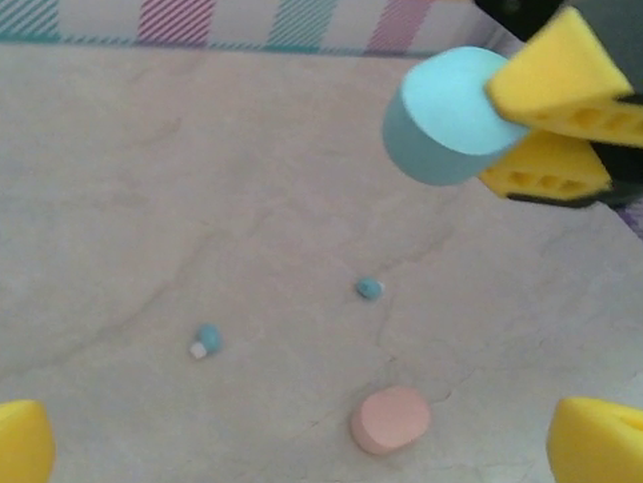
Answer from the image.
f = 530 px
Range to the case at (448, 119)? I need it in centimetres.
16.8 centimetres
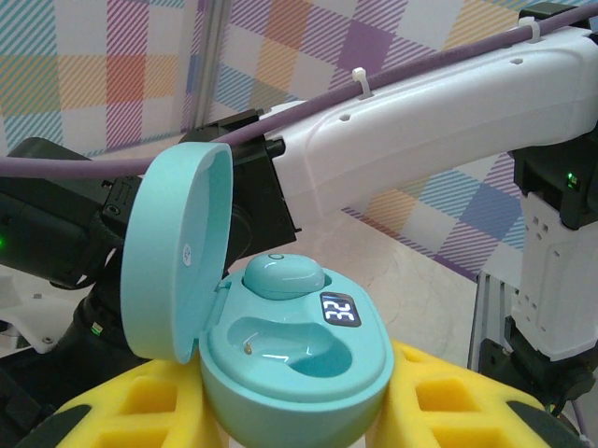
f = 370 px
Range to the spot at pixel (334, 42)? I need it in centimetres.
71.6 centimetres
